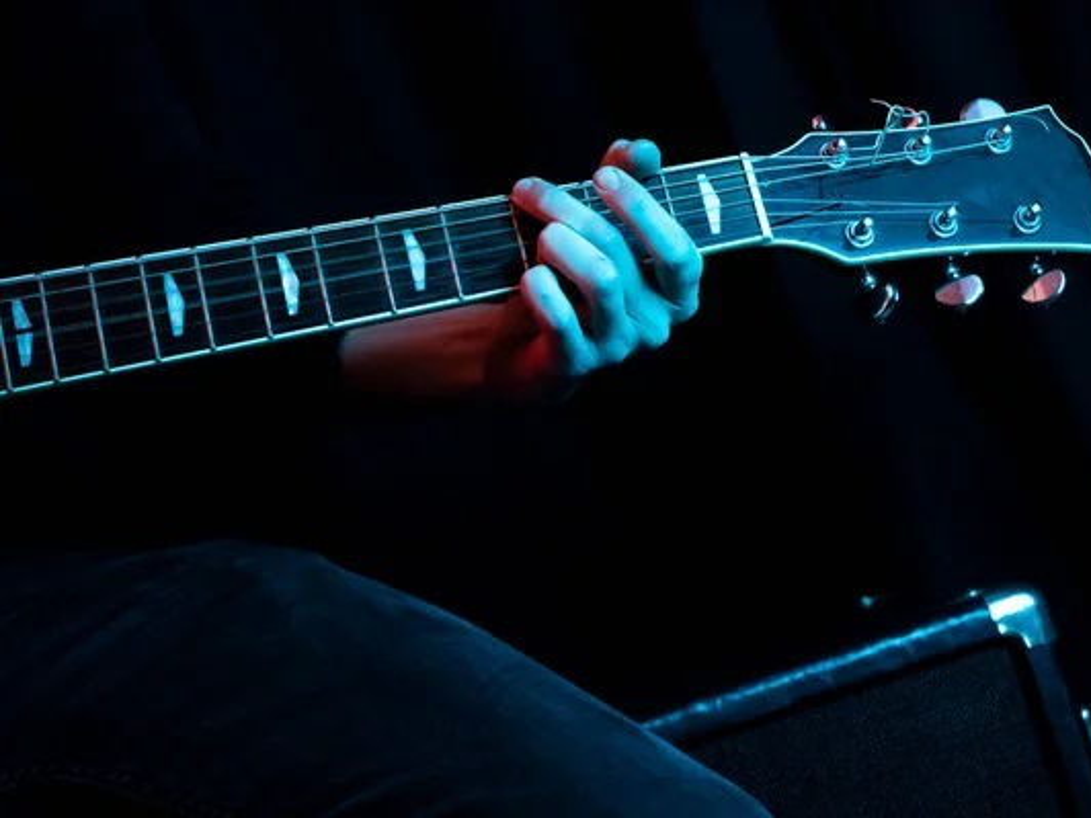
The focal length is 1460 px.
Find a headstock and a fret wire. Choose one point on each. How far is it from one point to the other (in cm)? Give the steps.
Headstock: at (938, 195), depth: about 79.1 cm
Fret wire: at (48, 329), depth: about 71.0 cm
Difference across the image: about 45.6 cm
Depth difference = 79.1 - 71.0 = 8.1 cm
Straight-line distance = sqrt(difference across the image^2 + depth difference^2) = sqrt(45.6^2 + 8.1^2) = 46.3 cm
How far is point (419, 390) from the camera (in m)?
0.832
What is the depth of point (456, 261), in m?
0.742
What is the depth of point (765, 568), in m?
1.084
